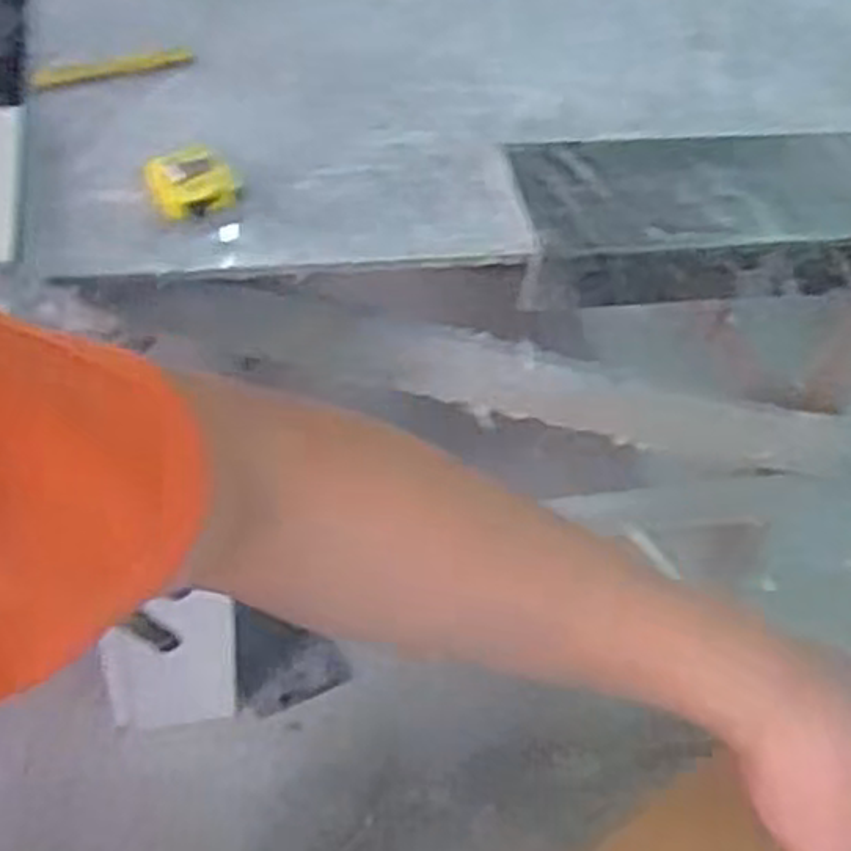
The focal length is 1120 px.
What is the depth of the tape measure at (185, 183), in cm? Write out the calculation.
Endpoints: (143, 183), (241, 183)
Physical size ~ 7.5 cm
Apparent size = 241 - 143 = 98 px
Distance = focal length * physical size / apparent size = 1120 * 7.5 / 98 = 85.7 cm
